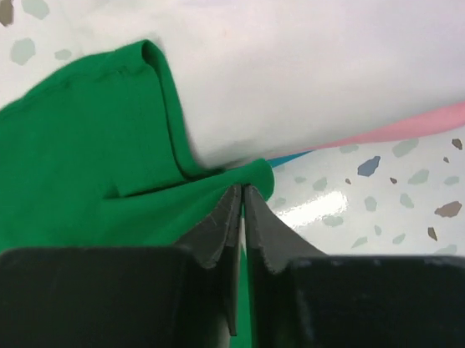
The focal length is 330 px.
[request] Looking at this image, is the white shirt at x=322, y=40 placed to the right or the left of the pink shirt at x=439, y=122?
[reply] Left
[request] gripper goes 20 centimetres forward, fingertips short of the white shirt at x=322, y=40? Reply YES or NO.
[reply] NO
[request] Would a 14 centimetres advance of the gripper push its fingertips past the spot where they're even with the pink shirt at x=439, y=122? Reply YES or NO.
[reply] YES
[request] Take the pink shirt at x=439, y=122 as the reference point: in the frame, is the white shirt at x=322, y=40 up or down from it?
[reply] Up
